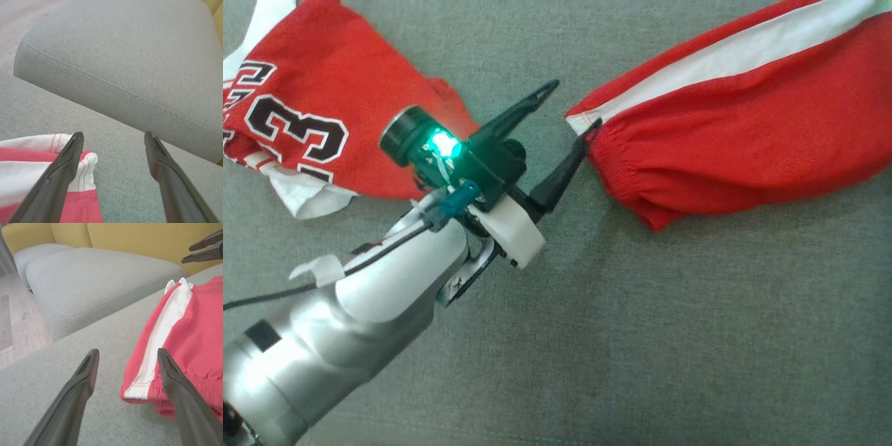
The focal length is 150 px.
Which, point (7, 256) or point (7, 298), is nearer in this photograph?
point (7, 298)

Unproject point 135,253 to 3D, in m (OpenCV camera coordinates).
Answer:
(0.143, -0.477, 0.901)

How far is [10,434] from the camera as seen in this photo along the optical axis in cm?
16.5

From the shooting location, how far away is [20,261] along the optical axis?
1502 millimetres

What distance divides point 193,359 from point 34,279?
0.92 meters

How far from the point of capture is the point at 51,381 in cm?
21.3

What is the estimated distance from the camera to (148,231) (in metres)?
0.75

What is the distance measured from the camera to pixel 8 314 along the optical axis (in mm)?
1408

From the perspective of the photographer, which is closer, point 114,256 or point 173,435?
point 173,435

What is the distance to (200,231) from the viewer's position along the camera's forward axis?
0.54 m

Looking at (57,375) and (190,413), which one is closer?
(190,413)

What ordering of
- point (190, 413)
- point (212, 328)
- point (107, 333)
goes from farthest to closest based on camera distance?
point (107, 333), point (212, 328), point (190, 413)

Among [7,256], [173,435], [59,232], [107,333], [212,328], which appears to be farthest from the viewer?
[7,256]

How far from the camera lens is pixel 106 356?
223 millimetres

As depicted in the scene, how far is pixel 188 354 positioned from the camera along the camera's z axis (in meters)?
0.14

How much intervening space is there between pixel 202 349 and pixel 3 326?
1.44 meters

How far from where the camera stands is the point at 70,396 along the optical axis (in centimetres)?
6.7

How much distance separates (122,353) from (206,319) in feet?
0.42

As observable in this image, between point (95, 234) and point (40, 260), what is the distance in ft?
1.59

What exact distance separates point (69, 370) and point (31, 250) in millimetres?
2052

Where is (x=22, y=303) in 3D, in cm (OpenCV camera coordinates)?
(-85.3, -29.8, 155.0)

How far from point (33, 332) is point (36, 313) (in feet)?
0.97

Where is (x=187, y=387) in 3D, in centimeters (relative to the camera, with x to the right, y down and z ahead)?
(3.6, 2.5, 6.8)
